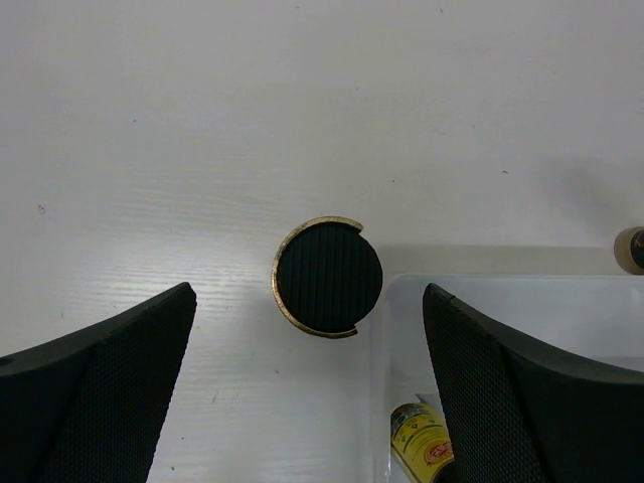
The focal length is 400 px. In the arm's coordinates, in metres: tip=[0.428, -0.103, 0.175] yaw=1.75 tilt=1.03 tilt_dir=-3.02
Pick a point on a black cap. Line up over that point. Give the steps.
Black cap: at (327, 271)
Spot straight below the gripper: (305, 289)
Gap right in the picture ≈ 0.007 m
Gap up in the picture ≈ 0.006 m
Picture right, in the arm's axes = (cos(yaw), sin(yaw)) = (cos(1.75), sin(1.75)) = (-0.178, 0.984)
Picture up, in the arm's axes = (-sin(yaw), cos(yaw)) = (-0.984, -0.178)
Move = gap right · picture right + gap up · picture up = 0.007 · (-0.178, 0.984) + 0.006 · (-0.984, -0.178) = (-0.007, 0.006) m
New position = tip + move = (0.428, -0.103) + (-0.007, 0.006) = (0.421, -0.097) m
Length of the move = √((-0.007)² + 0.006²) = 0.009 m
Already lined up (within 0.02 m)? 0.009 < 0.02, so yes
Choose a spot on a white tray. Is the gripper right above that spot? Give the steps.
White tray: at (589, 316)
Spot straight below the gripper: (305, 289)
Gap right in the picture ≈ 0.239 m
Gap up in the picture ≈ -0.014 m
Picture right, in the arm's axes = (cos(yaw), sin(yaw)) = (cos(1.75), sin(1.75)) = (-0.178, 0.984)
Picture up, in the arm's axes = (-sin(yaw), cos(yaw)) = (-0.984, -0.178)
Move = gap right · picture right + gap up · picture up = 0.239 · (-0.178, 0.984) + (-0.014) · (-0.984, -0.178) = (-0.029, 0.238) m
New position = tip + move = (0.428, -0.103) + (-0.029, 0.238) = (0.399, 0.135) m
Length of the move = √((-0.029)² + 0.238²) = 0.240 m
Lined up (within 0.02 m)? 0.240 ≥ 0.02, so no
